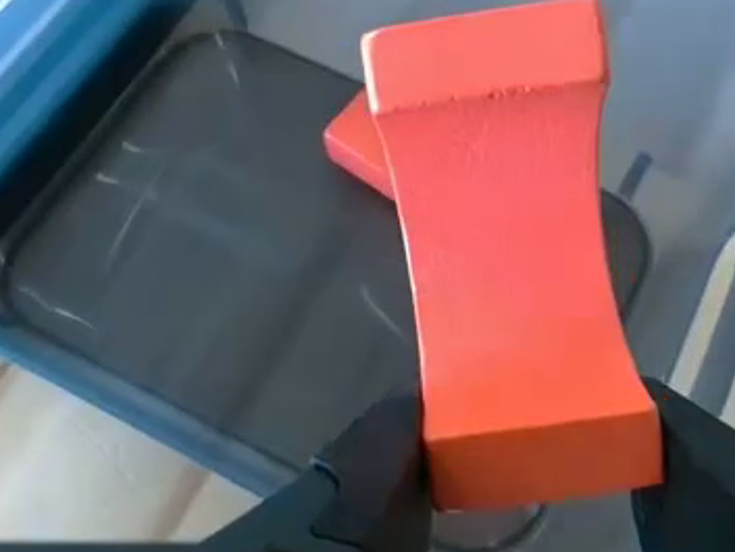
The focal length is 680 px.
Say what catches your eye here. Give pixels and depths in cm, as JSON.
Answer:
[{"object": "red bar block", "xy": [507, 313], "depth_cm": 9.2}]

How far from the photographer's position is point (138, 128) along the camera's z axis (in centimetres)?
23.4

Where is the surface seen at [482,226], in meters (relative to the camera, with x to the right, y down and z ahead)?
(0.016, -0.007, 0.092)

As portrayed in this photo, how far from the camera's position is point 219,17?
0.247m

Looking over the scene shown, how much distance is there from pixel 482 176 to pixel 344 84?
6.07 inches

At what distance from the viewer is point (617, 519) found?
17.3 cm

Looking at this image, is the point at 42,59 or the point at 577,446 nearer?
the point at 577,446

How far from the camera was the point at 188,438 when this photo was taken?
0.194 metres

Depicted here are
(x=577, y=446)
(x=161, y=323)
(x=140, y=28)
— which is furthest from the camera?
(x=140, y=28)

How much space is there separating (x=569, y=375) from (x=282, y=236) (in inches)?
5.57

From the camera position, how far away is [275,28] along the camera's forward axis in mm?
243

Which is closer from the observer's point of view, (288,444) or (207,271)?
(288,444)

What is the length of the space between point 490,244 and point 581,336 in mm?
18

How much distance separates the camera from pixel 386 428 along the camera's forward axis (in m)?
0.086

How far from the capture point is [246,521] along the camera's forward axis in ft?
0.215

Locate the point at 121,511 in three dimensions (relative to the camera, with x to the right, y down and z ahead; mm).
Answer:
(-65, 63, 189)

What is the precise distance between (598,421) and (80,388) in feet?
0.523

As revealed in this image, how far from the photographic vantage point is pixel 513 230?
3.61 inches
